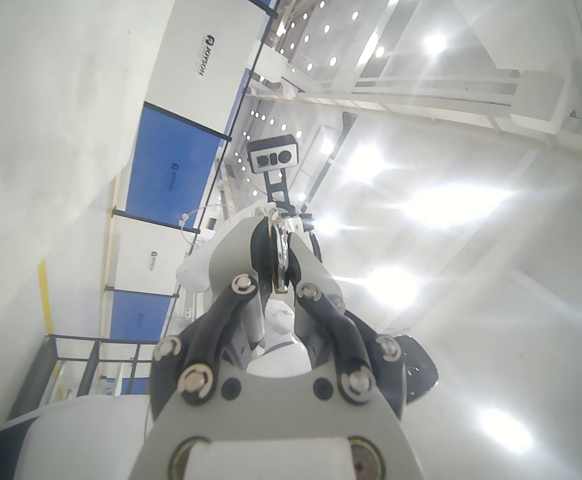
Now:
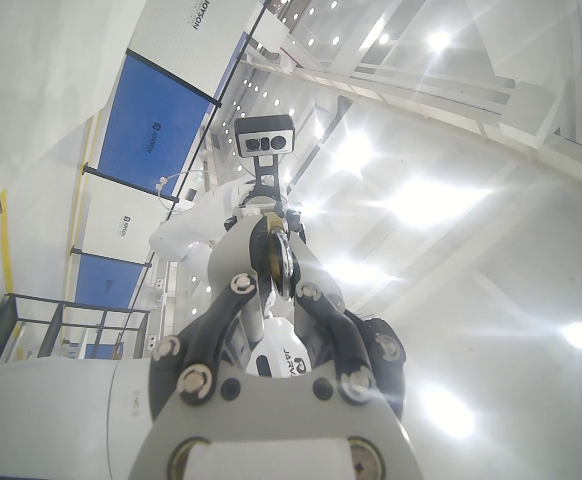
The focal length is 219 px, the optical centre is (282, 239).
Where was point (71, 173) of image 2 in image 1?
[101, 217]
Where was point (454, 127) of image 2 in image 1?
[465, 125]
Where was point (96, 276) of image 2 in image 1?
[128, 310]
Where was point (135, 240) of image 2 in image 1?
[162, 273]
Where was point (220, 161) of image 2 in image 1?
[235, 188]
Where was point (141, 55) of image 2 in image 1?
[156, 105]
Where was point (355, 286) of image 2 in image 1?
[384, 298]
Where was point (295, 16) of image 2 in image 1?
[292, 46]
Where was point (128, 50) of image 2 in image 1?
[145, 102]
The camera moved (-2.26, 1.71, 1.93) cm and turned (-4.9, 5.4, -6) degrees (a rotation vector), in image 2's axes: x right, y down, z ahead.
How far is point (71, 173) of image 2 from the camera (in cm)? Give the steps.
In image 1: (101, 217)
Lens distortion: too large to triangulate
Depth ≈ 228.1 cm
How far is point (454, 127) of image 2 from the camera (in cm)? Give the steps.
In image 1: (465, 125)
Lens distortion: too large to triangulate
Depth ≈ 390.4 cm
